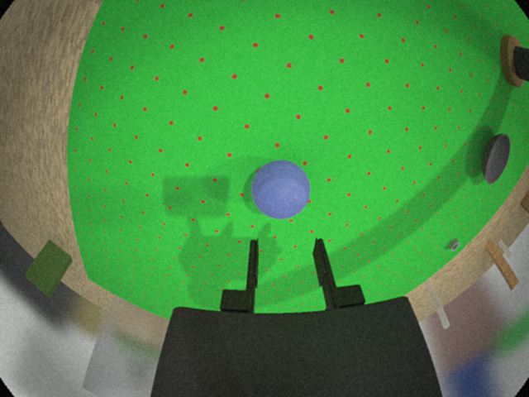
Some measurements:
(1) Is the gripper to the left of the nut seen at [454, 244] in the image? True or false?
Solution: true
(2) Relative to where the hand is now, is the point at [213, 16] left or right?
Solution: left
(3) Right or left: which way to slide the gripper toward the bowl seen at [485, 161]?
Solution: right
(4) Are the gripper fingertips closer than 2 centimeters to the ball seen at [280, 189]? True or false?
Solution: false
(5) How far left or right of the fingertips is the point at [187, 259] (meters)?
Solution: left: 0.145 meters
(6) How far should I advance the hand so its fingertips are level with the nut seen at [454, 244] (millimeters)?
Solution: 88 millimeters
